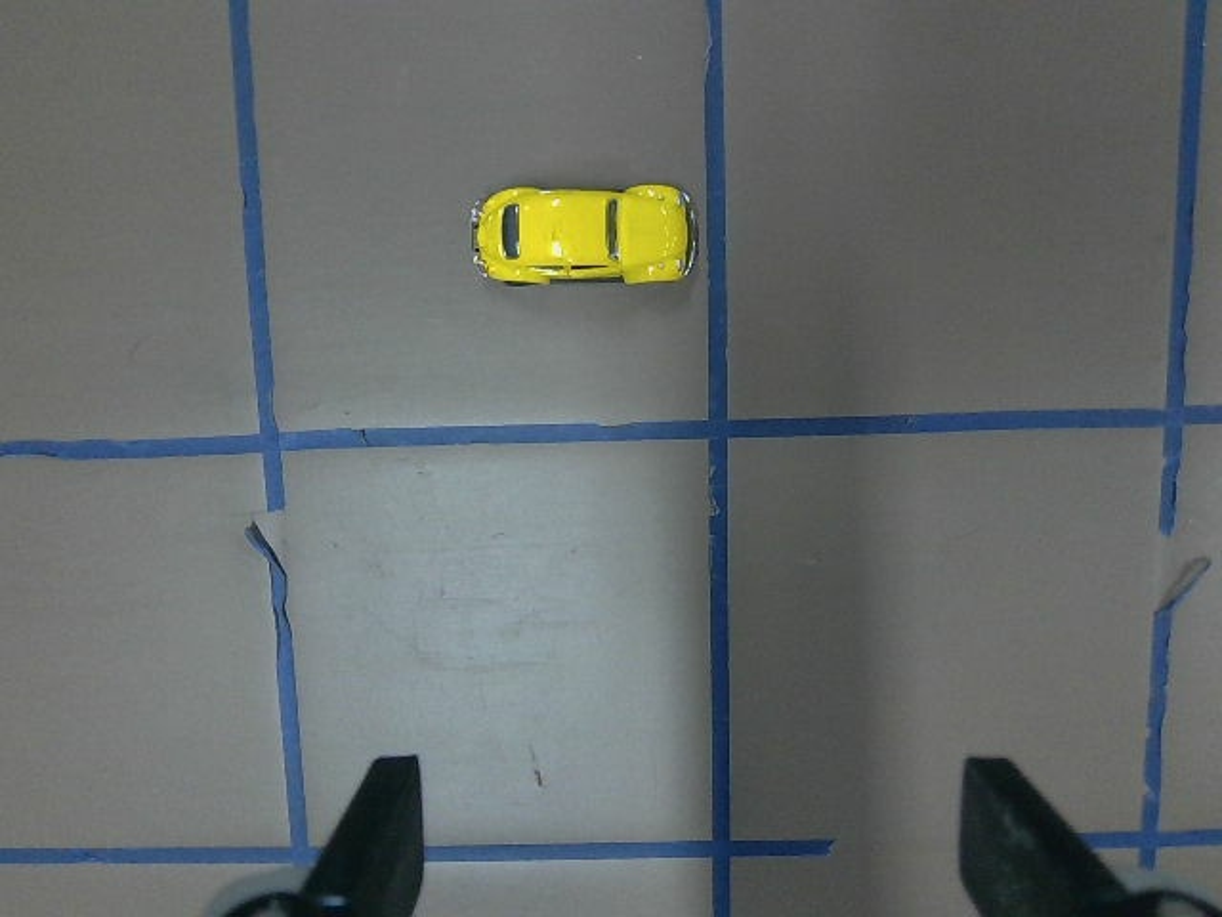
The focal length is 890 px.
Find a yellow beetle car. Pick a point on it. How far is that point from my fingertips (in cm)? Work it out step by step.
Where the fingertips would meet: pixel (684, 780), depth ≈ 16.0 cm
Yellow beetle car: pixel (531, 234), depth ≈ 42.9 cm
Forward = object depth − fingertip depth = 42.9 − 16.0 = 26.9 cm
Right of the fingertips ≈ -5.3 cm
Down from the fingertips ≈ -16.8 cm
Straight-line distance = √(forward² + right² + down²) = √(26.9² + (-5.3)² + (-16.8)²) = 32.2 cm
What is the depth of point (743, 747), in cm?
49.6
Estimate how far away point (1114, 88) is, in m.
0.448
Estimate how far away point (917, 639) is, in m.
0.486
